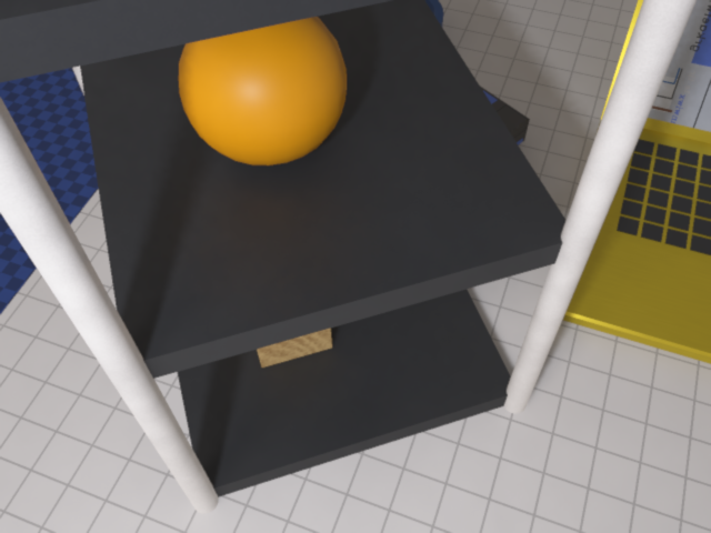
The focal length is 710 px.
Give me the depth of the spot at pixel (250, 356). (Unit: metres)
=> 0.509
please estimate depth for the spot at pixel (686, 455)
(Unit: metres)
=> 0.479
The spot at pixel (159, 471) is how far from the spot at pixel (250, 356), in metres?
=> 0.097
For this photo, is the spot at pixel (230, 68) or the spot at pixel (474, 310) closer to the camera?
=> spot at pixel (230, 68)
